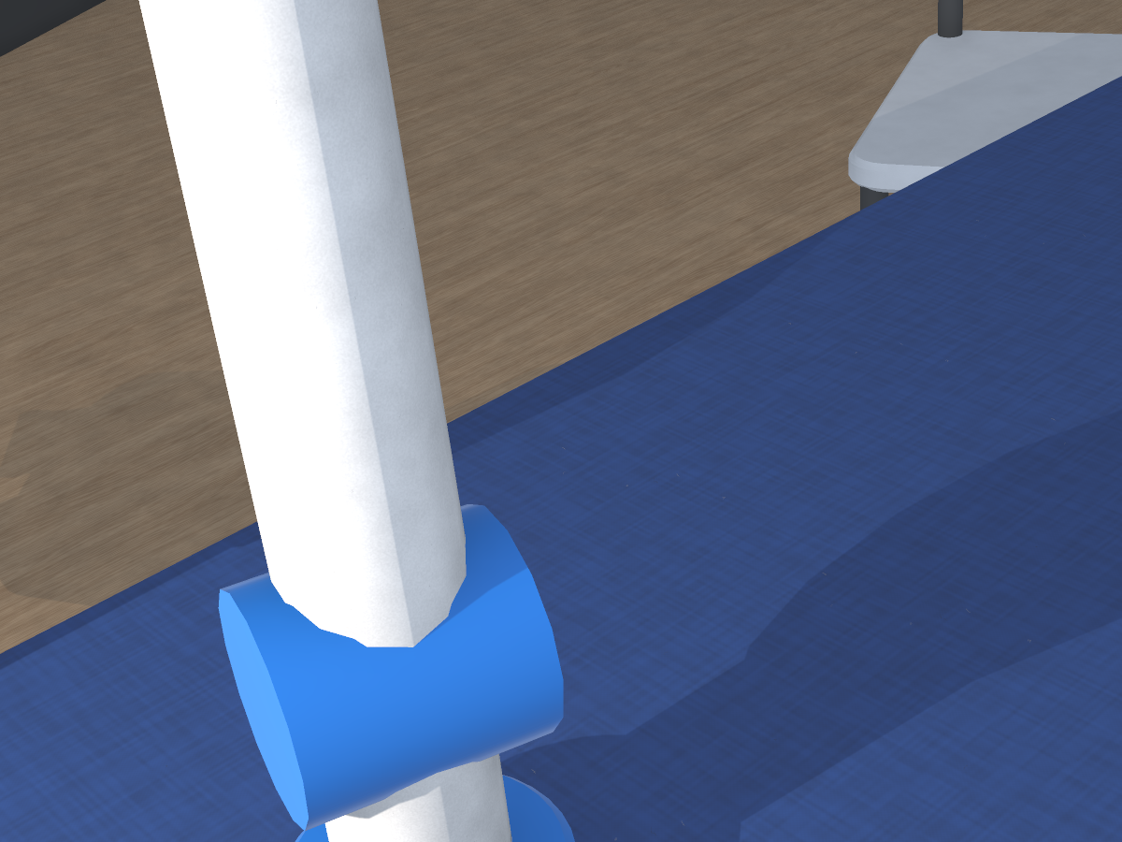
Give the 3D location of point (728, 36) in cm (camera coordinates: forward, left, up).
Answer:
(356.2, -33.8, 77.3)

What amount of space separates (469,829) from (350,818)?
0.043 m

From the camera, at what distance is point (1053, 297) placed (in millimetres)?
1097

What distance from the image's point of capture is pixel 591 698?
0.802 m

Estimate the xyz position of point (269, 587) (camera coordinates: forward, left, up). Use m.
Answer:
(0.597, 0.098, -0.056)

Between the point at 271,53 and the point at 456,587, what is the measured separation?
194mm

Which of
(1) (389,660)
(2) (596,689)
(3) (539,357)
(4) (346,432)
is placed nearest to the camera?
(4) (346,432)

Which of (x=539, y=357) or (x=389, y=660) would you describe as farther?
(x=539, y=357)

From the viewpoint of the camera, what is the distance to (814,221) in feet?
9.004

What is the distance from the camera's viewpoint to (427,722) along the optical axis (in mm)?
588

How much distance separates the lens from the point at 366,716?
57.8 centimetres

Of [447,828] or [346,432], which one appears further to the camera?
[447,828]

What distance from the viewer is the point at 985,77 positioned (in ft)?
6.267

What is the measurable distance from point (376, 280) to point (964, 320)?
2.064ft

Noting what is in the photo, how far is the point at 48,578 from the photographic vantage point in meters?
2.080

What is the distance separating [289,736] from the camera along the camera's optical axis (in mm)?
571

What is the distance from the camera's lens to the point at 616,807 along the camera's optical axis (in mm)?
738

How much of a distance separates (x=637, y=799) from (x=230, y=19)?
392 millimetres

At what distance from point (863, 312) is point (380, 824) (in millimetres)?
585

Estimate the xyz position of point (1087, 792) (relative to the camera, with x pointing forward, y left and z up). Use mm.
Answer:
(718, -214, -151)

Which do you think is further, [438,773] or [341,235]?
[438,773]

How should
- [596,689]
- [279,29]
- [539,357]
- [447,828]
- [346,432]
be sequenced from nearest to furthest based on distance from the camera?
[279,29] < [346,432] < [447,828] < [596,689] < [539,357]

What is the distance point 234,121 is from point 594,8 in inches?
134.59
